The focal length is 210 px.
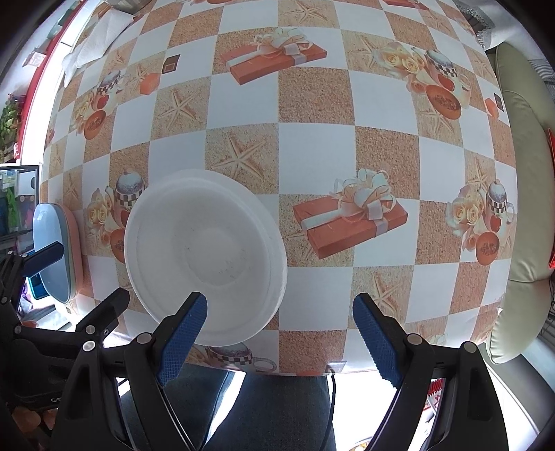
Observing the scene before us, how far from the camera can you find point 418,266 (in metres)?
0.202

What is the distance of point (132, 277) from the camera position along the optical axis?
173 mm

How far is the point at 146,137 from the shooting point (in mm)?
199

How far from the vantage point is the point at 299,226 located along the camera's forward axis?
20.4 cm

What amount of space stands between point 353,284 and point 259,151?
16.3cm

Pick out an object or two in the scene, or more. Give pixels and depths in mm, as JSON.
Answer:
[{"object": "table", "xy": [316, 153], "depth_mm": 191}]

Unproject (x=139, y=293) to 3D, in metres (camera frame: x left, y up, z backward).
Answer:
(0.134, -0.054, -0.176)

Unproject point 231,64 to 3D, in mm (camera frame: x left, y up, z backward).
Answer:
(49, 189, -176)

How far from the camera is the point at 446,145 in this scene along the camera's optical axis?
0.569 feet

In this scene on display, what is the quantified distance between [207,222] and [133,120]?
0.569 ft

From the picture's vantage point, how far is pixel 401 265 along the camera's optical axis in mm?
203

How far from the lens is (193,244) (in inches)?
8.17

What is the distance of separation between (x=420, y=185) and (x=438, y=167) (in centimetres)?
3.6

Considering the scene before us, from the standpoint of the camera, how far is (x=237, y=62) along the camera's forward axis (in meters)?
0.175

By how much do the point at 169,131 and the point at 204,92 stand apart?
2.29 inches
